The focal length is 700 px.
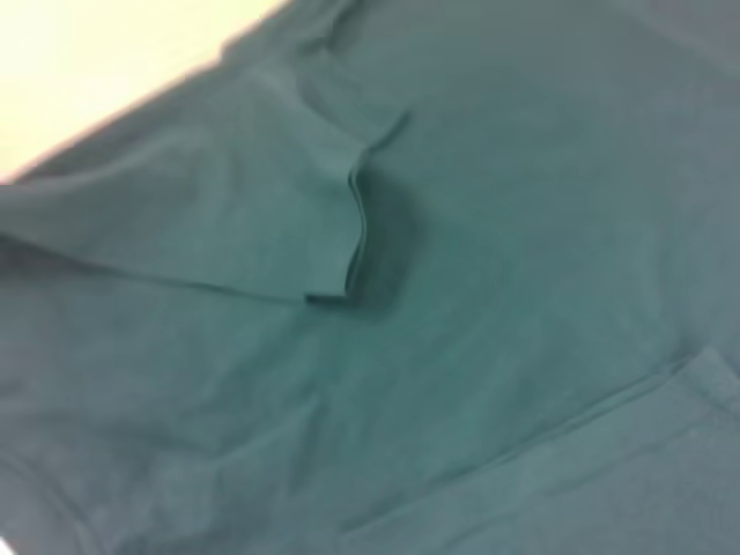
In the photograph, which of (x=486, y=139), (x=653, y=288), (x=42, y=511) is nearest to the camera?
(x=42, y=511)

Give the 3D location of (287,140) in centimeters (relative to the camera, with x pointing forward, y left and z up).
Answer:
(41.1, 5.2, 8.2)

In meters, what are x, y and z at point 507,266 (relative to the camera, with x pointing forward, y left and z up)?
(0.358, -0.067, 0.007)

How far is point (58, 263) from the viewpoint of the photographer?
0.366 metres

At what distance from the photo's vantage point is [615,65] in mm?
443

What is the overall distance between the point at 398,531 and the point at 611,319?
0.143 meters

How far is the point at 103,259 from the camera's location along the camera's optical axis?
1.205 ft

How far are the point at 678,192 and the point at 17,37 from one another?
43.1 cm

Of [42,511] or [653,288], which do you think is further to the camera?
[653,288]

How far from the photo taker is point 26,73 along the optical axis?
0.455 metres

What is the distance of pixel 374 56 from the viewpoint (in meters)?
0.452

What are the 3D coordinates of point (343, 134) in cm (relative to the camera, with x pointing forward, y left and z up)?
(41.3, 1.9, 8.6)

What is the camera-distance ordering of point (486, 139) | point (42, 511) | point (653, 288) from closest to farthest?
point (42, 511) < point (653, 288) < point (486, 139)

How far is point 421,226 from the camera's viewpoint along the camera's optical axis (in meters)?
0.373

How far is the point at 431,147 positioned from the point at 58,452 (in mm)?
248

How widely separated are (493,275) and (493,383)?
60mm

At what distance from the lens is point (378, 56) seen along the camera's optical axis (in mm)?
452

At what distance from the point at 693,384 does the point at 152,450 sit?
0.795 feet

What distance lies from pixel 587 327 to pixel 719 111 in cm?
17.9

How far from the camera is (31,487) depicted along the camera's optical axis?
11.81 inches

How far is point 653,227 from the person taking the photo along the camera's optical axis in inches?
14.58

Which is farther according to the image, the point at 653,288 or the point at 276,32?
the point at 276,32

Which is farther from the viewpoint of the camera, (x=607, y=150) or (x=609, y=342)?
(x=607, y=150)
